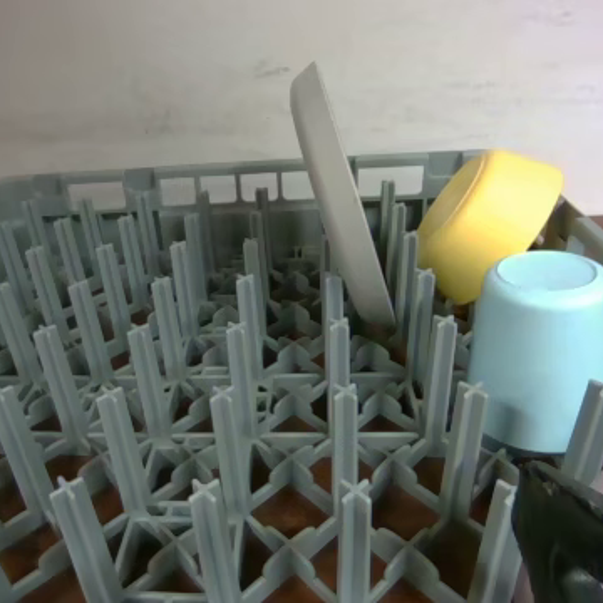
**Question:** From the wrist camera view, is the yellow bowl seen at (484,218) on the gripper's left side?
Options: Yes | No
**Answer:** No

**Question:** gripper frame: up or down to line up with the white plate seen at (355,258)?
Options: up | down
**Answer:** down

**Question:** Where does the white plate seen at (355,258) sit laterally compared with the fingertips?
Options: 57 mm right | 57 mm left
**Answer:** 57 mm right

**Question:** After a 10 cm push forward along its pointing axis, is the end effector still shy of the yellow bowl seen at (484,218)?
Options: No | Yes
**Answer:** Yes

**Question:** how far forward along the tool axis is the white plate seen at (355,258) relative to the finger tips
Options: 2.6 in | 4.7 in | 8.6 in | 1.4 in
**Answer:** 8.6 in

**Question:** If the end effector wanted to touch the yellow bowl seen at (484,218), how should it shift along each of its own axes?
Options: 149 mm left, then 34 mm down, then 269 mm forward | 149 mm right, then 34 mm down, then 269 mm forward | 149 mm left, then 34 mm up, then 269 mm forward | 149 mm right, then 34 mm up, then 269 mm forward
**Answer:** 149 mm right, then 34 mm down, then 269 mm forward

